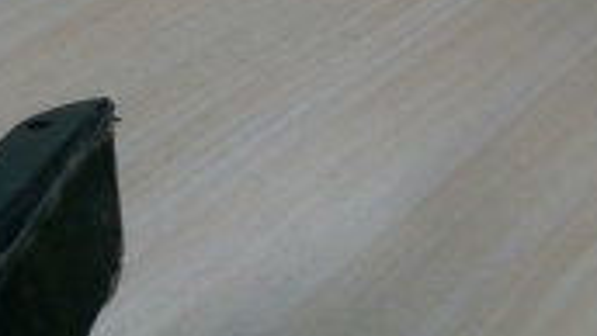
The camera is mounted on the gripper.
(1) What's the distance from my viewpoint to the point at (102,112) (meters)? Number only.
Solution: 0.095
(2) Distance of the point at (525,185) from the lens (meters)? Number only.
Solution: 0.155
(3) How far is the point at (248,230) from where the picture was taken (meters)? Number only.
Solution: 0.144
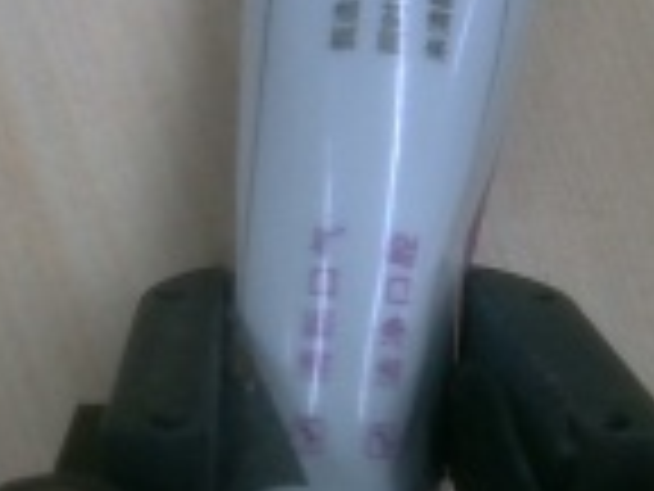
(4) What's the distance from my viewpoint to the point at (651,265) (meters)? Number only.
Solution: 0.134
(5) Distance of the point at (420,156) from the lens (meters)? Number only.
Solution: 0.080
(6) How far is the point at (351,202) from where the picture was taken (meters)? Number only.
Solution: 0.079
